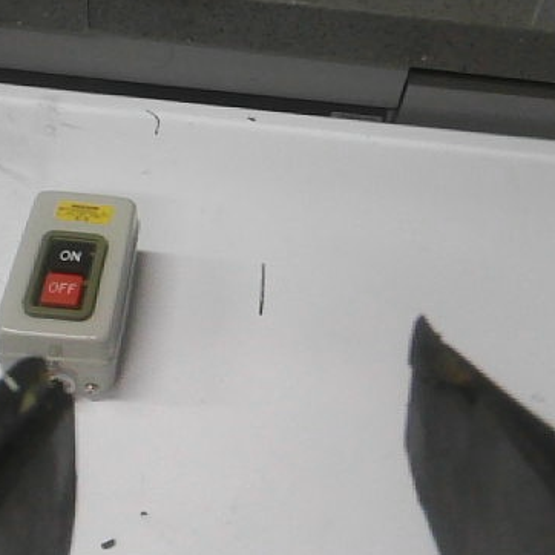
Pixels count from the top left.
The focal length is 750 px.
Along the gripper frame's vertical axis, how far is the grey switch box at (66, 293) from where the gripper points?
Down 9.8 centimetres.
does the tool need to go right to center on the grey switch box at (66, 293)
No.
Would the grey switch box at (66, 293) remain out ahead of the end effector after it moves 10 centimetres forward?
Yes.
